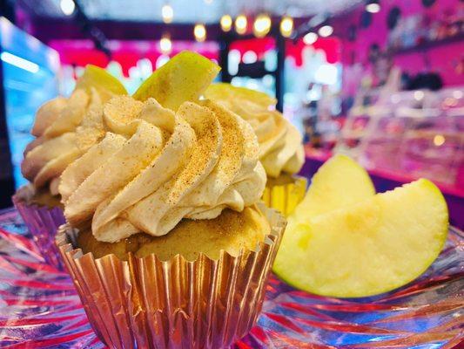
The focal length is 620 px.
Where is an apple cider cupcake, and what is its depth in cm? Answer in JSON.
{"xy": [58, 151], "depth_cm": 25.5}
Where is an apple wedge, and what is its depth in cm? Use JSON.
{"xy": [367, 243], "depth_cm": 21.9}
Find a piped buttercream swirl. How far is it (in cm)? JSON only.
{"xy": [162, 169], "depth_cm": 18.3}
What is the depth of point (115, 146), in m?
0.189
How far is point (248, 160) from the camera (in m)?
0.191
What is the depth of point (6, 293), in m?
0.227
